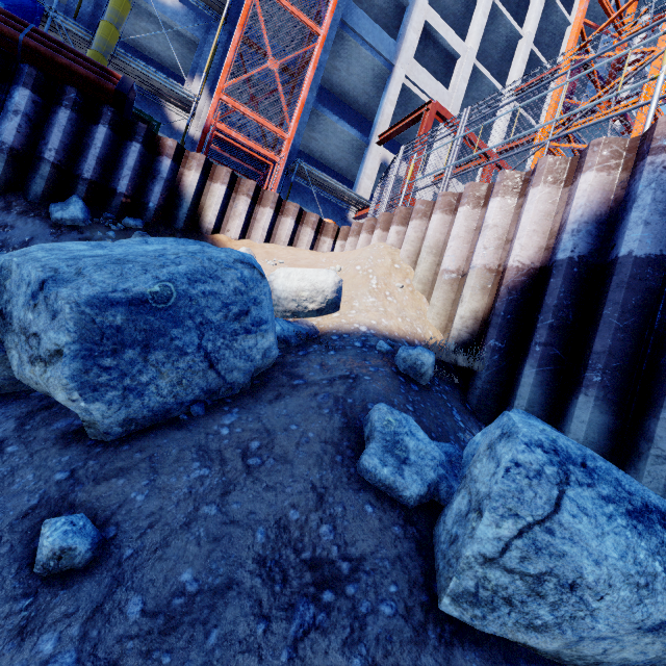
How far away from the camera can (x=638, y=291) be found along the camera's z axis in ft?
8.70

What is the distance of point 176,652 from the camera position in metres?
1.06

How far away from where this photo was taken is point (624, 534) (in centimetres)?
106

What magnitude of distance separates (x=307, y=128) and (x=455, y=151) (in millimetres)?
12998

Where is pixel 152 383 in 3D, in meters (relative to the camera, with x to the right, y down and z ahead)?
(-1.00, 0.28, 1.84)

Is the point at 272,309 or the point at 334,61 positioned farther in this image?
the point at 334,61

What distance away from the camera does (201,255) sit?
207cm

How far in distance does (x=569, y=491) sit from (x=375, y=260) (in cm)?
428

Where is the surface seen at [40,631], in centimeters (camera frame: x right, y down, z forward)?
(-91, 93, 104)

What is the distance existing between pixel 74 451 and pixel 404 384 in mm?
2198

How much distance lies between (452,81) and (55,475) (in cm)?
2430

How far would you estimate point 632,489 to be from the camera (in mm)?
1146

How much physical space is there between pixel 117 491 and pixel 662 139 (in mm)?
4522

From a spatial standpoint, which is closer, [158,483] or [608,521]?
[608,521]

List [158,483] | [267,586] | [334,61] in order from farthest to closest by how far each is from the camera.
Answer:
1. [334,61]
2. [158,483]
3. [267,586]

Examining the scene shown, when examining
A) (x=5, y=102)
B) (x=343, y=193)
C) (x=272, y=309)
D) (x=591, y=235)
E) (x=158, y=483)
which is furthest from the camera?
(x=343, y=193)

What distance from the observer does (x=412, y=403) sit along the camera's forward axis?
2.56 meters

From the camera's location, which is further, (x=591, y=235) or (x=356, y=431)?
(x=591, y=235)

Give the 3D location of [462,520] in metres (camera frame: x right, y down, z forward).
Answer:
(0.51, 0.73, 1.30)

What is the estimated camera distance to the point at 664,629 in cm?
99

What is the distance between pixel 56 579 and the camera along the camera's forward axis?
1.16 m

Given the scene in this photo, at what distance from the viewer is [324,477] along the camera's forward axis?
169cm

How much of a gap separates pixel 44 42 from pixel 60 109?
1063 millimetres
